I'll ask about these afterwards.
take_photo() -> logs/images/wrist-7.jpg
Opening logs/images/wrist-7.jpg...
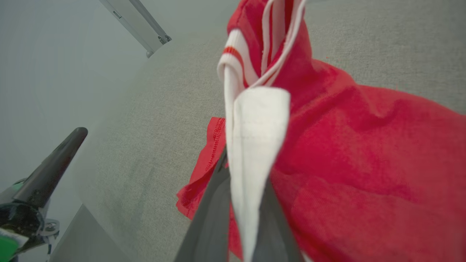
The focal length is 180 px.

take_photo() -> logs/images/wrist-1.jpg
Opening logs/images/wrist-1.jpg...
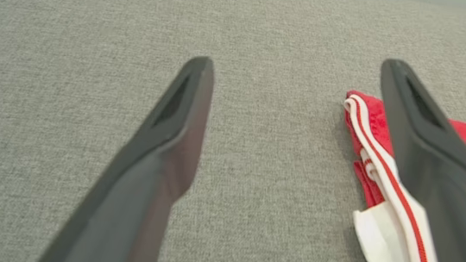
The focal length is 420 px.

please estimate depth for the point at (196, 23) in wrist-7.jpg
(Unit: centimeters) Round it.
81 cm

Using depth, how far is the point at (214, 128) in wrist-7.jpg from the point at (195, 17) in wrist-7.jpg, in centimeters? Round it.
77 cm

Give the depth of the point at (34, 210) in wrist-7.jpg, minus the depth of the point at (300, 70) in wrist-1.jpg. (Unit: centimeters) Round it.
-14 cm

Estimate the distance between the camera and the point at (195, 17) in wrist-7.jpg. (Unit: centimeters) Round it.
79 cm

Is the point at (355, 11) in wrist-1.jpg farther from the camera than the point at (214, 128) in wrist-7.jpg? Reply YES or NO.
YES

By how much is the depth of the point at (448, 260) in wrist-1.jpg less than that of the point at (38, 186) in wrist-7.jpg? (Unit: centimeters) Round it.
8 cm

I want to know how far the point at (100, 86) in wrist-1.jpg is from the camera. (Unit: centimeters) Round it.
25 cm

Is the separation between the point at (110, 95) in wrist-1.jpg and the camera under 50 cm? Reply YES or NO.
YES

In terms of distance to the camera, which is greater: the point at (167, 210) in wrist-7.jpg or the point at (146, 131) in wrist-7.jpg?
the point at (146, 131) in wrist-7.jpg

